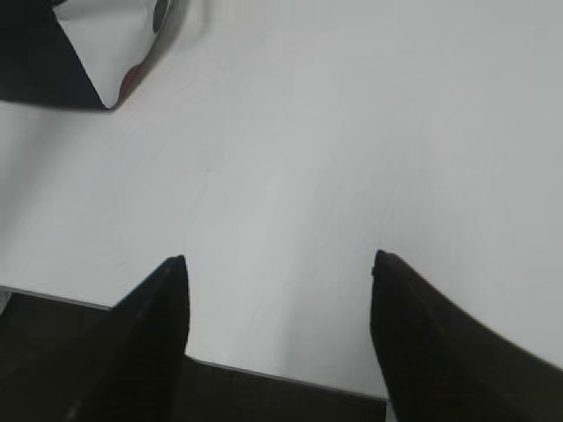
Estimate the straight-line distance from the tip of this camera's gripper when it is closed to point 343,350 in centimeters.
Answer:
21.7

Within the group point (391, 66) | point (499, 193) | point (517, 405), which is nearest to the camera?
point (517, 405)

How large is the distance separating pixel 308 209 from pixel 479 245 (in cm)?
14.2

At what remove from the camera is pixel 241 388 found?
0.307 m

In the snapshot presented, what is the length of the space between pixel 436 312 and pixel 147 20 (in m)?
0.426

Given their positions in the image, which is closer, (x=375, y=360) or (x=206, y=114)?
(x=375, y=360)

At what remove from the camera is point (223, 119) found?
43.0 centimetres

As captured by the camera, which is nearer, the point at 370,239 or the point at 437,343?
the point at 437,343

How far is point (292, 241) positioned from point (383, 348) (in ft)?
0.821

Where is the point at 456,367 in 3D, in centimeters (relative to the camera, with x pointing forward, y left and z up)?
(7.0, -2.8, -2.8)

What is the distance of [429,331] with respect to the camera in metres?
0.082

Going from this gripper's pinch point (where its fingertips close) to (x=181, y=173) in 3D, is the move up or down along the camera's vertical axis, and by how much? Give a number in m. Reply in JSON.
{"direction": "up", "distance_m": 0.045}

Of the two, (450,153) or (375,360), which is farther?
(450,153)

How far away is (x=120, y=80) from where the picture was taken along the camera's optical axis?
1.402 ft

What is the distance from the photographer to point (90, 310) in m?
0.336

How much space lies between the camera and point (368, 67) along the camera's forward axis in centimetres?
46.0

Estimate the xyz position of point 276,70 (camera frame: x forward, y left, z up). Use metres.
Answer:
(0.461, 0.007, 0.133)

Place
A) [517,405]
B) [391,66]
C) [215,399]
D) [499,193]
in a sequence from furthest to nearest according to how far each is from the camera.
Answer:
[391,66] > [499,193] > [215,399] > [517,405]

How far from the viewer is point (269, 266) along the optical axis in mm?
349

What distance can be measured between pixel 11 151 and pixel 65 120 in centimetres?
5.7

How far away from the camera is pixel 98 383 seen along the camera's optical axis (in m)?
0.065

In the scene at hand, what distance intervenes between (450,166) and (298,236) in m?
0.154

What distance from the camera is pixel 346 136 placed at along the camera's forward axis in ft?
1.357

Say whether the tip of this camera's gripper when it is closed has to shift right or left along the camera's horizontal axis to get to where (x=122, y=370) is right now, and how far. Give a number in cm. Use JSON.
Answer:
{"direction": "left", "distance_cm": 2.6}

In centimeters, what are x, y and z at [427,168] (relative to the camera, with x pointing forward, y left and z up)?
(39.2, -13.0, 2.4)

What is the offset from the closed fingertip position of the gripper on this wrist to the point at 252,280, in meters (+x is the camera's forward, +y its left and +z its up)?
(0.223, 0.024, -0.043)

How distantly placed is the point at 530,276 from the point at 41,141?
0.448 m
